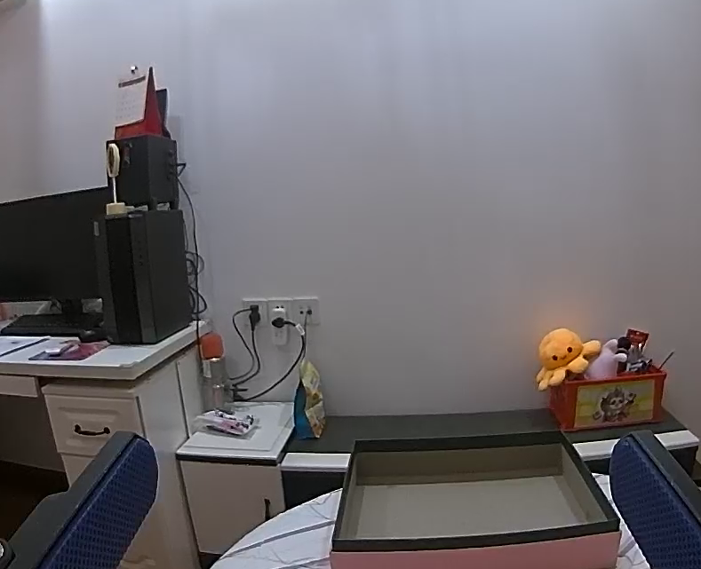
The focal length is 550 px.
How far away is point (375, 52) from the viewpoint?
158.8cm

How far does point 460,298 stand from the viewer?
164.5 cm

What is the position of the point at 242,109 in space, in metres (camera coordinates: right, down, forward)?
(-0.348, -0.553, 1.654)

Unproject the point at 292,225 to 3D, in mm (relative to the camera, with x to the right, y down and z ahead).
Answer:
(-178, -183, 1676)

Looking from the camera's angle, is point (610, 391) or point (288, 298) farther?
point (288, 298)

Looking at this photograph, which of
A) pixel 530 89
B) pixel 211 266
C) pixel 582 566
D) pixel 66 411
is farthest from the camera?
pixel 211 266

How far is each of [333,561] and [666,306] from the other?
5.026 feet

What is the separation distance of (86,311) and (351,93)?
1.139 metres

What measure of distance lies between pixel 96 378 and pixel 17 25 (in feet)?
5.029

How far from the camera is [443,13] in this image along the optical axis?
154.9 cm

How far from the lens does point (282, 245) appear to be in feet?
5.533

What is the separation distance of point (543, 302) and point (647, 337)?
0.377 meters

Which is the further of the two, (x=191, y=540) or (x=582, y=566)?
(x=191, y=540)

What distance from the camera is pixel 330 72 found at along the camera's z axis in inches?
63.39

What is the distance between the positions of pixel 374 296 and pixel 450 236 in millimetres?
296

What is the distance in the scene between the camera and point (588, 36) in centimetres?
150.2

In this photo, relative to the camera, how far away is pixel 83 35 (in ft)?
5.562

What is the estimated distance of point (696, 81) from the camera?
1.470 m

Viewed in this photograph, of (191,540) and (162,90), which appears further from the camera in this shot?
(162,90)

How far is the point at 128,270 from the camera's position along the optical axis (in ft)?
4.622

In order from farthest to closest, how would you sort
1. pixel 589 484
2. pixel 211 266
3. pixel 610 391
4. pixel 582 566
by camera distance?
pixel 211 266
pixel 610 391
pixel 589 484
pixel 582 566

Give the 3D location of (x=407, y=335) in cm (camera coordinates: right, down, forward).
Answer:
(17.4, 15.9, 167.8)

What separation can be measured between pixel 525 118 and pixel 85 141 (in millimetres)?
1484
